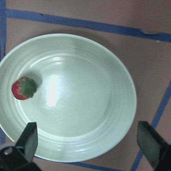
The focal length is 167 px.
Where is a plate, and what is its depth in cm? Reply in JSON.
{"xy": [75, 107], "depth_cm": 24.9}
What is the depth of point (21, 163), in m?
0.08
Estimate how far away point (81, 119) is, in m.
0.26
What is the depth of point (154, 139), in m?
0.11
